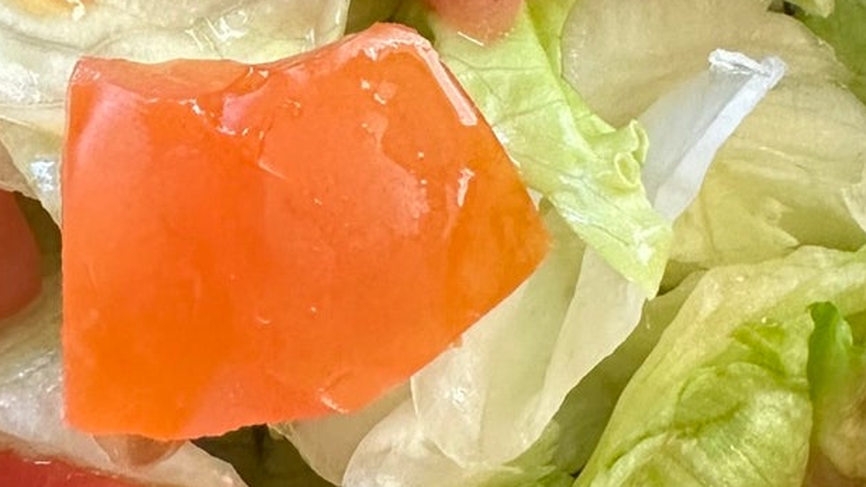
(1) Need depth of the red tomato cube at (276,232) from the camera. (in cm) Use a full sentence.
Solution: In camera coordinates, the red tomato cube at (276,232) has a depth of 20.1 cm.
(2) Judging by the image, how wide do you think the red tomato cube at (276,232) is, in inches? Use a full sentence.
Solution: The red tomato cube at (276,232) measures 1.2 in across.
